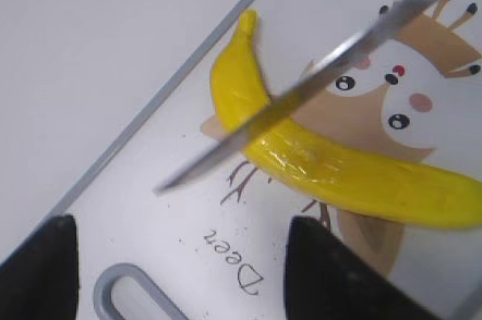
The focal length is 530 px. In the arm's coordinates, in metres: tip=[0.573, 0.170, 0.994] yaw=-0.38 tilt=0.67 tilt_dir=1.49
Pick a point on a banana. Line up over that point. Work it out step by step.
Banana: at (365, 183)
Where the gripper would land: (256, 264)
Error right in the picture ≈ 0.062 m
Error up in the picture ≈ 0.043 m
Picture right, in the arm's axes = (cos(yaw), sin(yaw)) = (cos(-0.38), sin(-0.38)) = (0.929, -0.371)
Picture up, in the arm's axes = (-sin(yaw), cos(yaw)) = (0.371, 0.929)
Move = error right × picture right + error up × picture up = 0.062 × (0.929, -0.371) + 0.043 × (0.371, 0.929) = (0.074, 0.017) m
Target = tip + move = (0.573, 0.170) + (0.074, 0.017) = (0.647, 0.187) m
Distance to move = √(0.074² + 0.017²) = 0.076 m
Already lined up (within 0.02 m)? 0.076 ≥ 0.02, so no
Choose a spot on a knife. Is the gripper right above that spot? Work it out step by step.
Knife: at (365, 41)
Where the gripper would land: (256, 264)
Error right in the picture ≈ 0.073 m
Error up in the picture ≈ 0.137 m
Picture right, in the arm's axes = (cos(yaw), sin(yaw)) = (cos(-0.38), sin(-0.38)) = (0.929, -0.371)
Picture up, in the arm's axes = (-sin(yaw), cos(yaw)) = (0.371, 0.929)
Move = error right × picture right + error up × picture up = 0.073 × (0.929, -0.371) + 0.137 × (0.371, 0.929) = (0.119, 0.100) m
Target = tip + move = (0.573, 0.170) + (0.119, 0.100) = (0.692, 0.270) m
Distance to move = √(0.119² + 0.100²) = 0.155 m
Lined up (within 0.02 m)? 0.155 ≥ 0.02, so no
